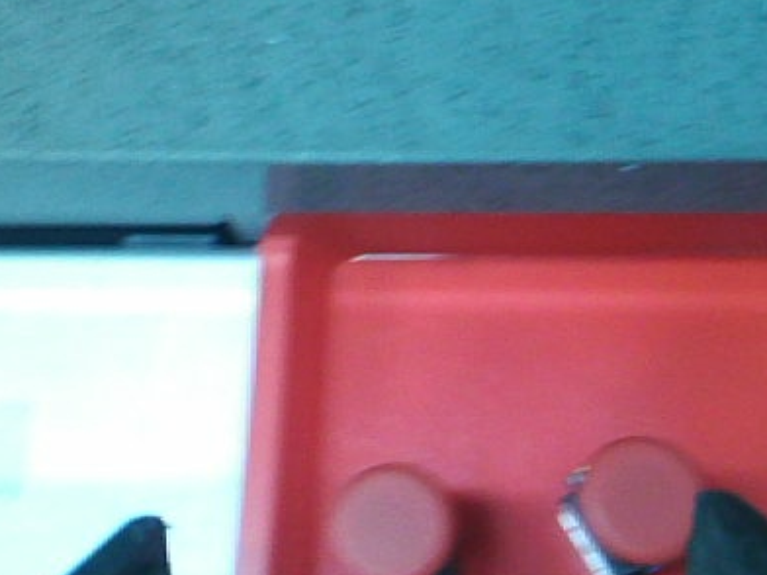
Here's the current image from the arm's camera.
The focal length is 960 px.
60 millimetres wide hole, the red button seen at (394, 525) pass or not Yes
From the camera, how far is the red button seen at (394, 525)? 0.29 metres
